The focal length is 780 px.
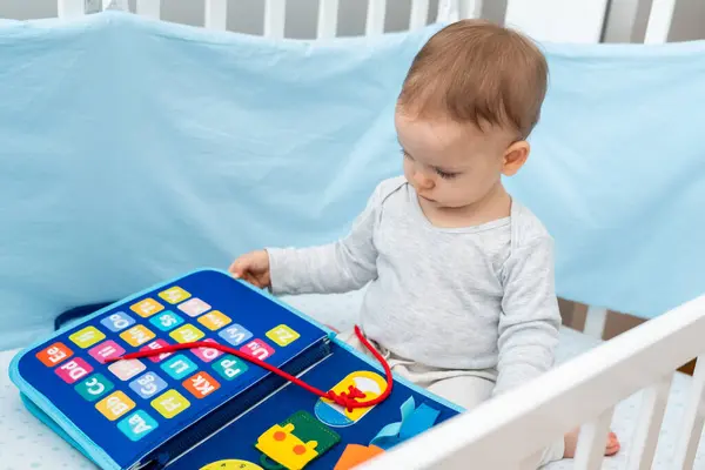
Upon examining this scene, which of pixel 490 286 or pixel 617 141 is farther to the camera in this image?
pixel 617 141

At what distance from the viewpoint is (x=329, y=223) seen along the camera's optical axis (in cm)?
112

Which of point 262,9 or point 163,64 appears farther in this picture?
point 262,9

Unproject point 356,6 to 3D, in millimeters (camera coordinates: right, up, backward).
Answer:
(6, 360, -1227)

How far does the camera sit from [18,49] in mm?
820

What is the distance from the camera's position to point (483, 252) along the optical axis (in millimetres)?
771

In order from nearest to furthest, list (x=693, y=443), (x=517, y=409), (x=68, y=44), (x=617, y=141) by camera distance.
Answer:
(x=517, y=409) → (x=693, y=443) → (x=68, y=44) → (x=617, y=141)

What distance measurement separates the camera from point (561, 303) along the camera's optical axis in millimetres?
1231

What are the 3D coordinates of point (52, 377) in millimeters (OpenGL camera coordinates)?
(-284, -135, -736)

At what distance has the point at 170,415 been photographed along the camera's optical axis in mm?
699

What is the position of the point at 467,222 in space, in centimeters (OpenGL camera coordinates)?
(12, 1, -79)

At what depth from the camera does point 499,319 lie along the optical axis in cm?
79

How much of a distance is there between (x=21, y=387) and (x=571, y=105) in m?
0.75

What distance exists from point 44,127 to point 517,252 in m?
0.53

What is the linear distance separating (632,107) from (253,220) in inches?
20.4

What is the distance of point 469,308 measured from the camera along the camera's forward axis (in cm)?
79

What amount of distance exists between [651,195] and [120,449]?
701mm

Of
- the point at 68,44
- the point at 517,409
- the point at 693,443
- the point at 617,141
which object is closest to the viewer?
the point at 517,409

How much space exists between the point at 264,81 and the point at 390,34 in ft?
0.67

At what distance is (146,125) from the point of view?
93cm

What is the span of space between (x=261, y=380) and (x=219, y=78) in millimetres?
406

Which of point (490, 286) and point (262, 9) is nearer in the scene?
point (490, 286)

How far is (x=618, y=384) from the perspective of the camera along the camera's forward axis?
0.42 meters
